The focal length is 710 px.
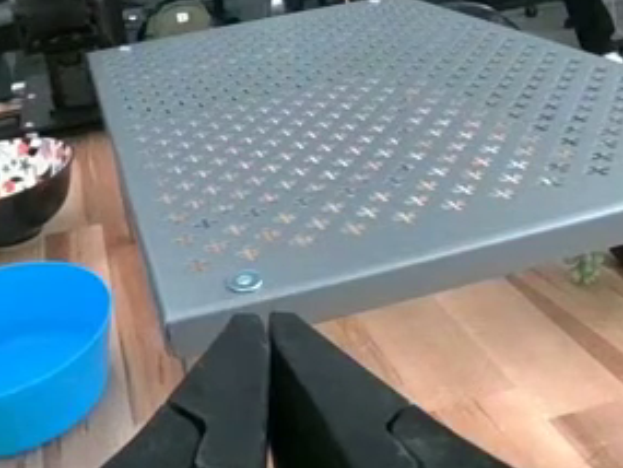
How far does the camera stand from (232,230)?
22.1 cm

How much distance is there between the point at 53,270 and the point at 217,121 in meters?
0.151

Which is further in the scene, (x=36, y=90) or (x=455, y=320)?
(x=36, y=90)

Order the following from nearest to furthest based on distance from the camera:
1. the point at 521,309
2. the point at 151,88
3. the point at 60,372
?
1. the point at 60,372
2. the point at 151,88
3. the point at 521,309

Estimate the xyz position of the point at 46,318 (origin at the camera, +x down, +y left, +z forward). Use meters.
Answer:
(0.049, 0.155, 0.399)

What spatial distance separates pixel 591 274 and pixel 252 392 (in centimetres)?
38.7

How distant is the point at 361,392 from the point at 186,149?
21.6 cm

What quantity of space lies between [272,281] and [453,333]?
0.724ft

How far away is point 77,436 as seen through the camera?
338mm

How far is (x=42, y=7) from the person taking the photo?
64.3 centimetres

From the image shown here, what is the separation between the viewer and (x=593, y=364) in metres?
0.369

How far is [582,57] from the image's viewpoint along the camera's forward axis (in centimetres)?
33.3

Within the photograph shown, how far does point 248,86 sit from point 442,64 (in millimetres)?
92

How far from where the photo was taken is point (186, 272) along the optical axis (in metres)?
0.200

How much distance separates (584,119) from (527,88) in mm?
39

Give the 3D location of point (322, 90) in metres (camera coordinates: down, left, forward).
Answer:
(-0.066, -0.004, 0.334)

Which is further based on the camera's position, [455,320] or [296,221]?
[455,320]

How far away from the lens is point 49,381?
316mm

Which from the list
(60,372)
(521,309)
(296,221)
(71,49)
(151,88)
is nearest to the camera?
(296,221)

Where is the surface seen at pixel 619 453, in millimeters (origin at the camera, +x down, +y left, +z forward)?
(91, -125, 319)

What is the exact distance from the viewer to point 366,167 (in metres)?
0.256

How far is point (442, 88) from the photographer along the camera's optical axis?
0.321 metres

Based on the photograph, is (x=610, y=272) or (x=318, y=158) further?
(x=610, y=272)
